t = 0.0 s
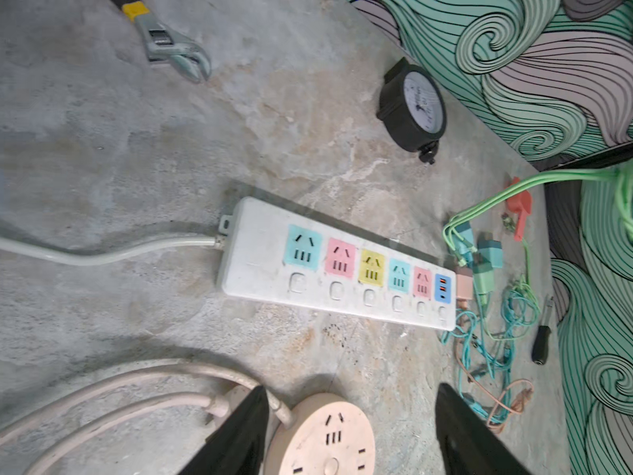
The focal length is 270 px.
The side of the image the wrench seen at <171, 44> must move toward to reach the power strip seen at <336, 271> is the right.
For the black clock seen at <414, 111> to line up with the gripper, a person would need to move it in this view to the left.
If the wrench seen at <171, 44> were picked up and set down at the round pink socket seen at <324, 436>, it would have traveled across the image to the right.
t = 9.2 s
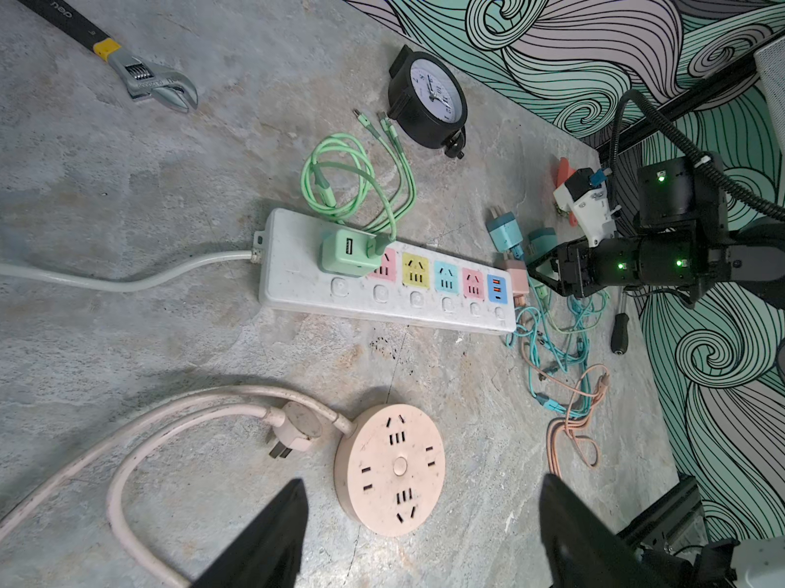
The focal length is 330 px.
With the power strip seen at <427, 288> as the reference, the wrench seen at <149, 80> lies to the left in the picture.
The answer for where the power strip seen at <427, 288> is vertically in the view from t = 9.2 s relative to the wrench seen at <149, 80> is down.
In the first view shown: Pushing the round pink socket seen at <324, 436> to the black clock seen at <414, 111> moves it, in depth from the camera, farther
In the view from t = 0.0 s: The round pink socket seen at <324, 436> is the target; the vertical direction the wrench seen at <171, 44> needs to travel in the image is down.
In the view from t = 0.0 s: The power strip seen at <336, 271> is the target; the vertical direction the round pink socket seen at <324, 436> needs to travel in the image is up.
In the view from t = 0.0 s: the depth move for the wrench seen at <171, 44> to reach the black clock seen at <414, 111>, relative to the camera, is farther
